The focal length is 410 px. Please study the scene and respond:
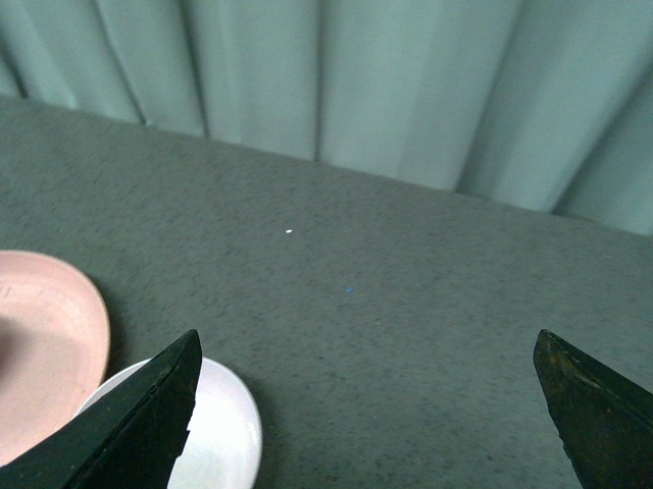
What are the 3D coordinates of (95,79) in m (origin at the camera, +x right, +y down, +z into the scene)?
(-0.286, -0.210, 0.497)

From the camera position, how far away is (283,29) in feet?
1.260

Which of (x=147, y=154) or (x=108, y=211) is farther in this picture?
(x=147, y=154)

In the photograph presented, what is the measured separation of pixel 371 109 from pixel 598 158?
0.255 m

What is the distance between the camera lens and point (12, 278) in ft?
1.197

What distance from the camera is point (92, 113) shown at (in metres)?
0.550

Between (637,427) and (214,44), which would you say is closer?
(637,427)

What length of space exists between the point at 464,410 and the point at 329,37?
36.6 centimetres

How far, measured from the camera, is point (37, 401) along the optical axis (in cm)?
30.5

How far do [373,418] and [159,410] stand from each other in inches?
10.17

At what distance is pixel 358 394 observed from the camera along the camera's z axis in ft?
1.050

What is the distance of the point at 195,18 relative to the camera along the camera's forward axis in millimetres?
420

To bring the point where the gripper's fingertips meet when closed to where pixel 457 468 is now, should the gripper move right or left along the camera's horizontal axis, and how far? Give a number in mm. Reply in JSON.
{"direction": "right", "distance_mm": 85}

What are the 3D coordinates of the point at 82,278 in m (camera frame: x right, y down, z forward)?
(-0.206, 0.025, 0.340)

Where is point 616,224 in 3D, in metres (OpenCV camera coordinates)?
(0.342, -0.029, 0.474)

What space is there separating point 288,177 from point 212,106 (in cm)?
12.9

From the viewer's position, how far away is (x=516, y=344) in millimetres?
354

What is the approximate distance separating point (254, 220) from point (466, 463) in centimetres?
29.8

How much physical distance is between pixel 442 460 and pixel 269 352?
0.155 metres

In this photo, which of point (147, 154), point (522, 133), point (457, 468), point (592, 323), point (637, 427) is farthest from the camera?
point (147, 154)

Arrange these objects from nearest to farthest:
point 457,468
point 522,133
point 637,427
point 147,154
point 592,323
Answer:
point 637,427, point 457,468, point 592,323, point 522,133, point 147,154

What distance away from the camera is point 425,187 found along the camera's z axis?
48.7 cm

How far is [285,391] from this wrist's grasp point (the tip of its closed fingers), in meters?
0.240

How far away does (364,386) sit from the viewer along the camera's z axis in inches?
12.78

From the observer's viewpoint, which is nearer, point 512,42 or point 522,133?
point 512,42

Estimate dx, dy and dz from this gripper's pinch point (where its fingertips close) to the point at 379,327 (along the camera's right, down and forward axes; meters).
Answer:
(0.038, 0.047, 0.260)

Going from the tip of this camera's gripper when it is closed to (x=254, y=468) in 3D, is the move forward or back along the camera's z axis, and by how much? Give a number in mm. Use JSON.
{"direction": "forward", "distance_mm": 144}
